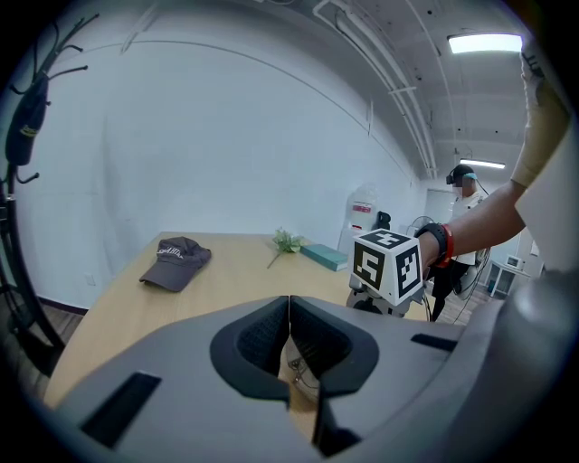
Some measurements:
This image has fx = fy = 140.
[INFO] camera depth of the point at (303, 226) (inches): 52
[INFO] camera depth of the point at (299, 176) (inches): 47
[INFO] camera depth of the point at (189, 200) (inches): 31
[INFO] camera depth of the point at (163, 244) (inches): 14
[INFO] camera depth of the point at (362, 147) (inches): 62
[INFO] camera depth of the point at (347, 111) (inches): 53
